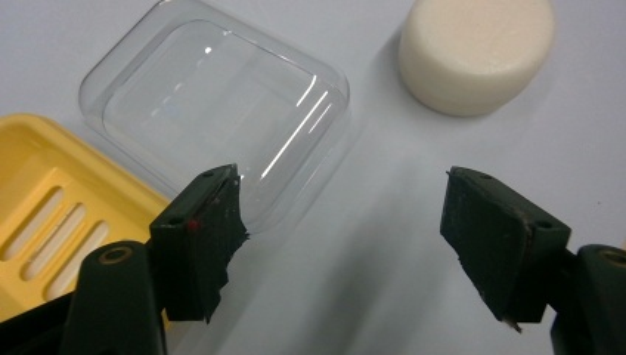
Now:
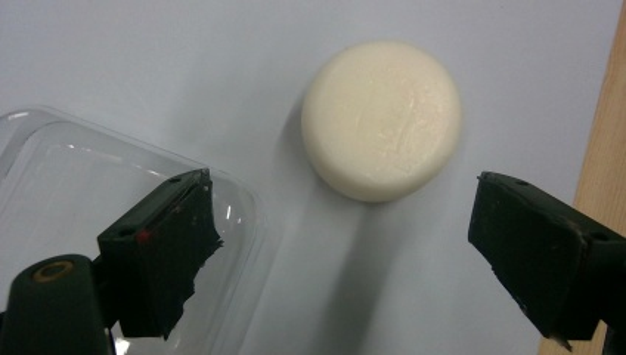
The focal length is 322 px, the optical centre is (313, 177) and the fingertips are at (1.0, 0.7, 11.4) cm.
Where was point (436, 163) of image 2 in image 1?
[526, 67]
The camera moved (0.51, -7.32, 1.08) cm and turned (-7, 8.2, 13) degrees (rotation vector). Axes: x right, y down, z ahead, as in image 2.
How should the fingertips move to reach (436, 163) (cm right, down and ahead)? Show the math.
Same point in image 1: (526, 67)
Lens distortion: small
With the camera's turn undone = (526, 67) rotated by (7, -8.2, -13) degrees = (442, -9)
Parallax in y = -9 - 163 = -172 px
Pixels from centre = -9 - 177 = -186 px
Depth = (focal length * move down - pixels from centre * move ahead) / parallax = (322 * (-7.32) - (-186) * 1.08) / (-172) = (-2357.04 - (-200.88)) / (-172) = -2156.16 / (-172) = 12.5 cm
Right of the camera = (x - centre x) * depth / focal length = (436 - 313) * 12.5 / 322 = 4.8 cm
Down from the camera = (y - centre y) * depth / focal length = (163 - 177) * 12.5 / 322 = -0.5 cm
Offset = (right, down, depth) - fingertips = (4.8, -0.5, 12.5) - (1.0, 0.7, 11.4) = (3.8, -1.2, 1.1) cm
Between the fingers? no
